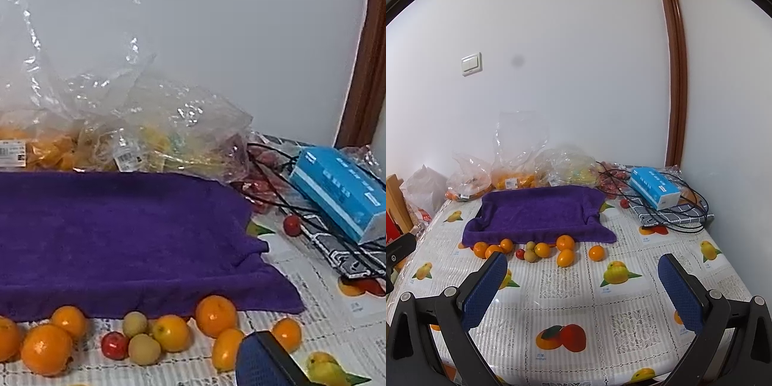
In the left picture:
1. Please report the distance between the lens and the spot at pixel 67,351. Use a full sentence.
The depth of the spot at pixel 67,351 is 13.1 inches.
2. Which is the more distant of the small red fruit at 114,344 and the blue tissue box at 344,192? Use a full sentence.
Between the small red fruit at 114,344 and the blue tissue box at 344,192, the object deeper in the scene is the blue tissue box.
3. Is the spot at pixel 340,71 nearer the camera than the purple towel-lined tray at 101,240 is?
no
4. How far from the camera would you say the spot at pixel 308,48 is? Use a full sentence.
The camera sees the spot at pixel 308,48 at a depth of 30.8 inches.
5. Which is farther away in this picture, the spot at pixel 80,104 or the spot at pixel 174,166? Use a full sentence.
Depth comparison of the spot at pixel 80,104 and the spot at pixel 174,166: the farther is the spot at pixel 174,166.
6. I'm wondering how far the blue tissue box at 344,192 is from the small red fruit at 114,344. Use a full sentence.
A straight line from the small red fruit at 114,344 to the blue tissue box at 344,192 would be 15.3 inches long.
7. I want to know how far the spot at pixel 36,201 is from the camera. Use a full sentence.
The depth at the spot at pixel 36,201 is 20.7 inches.
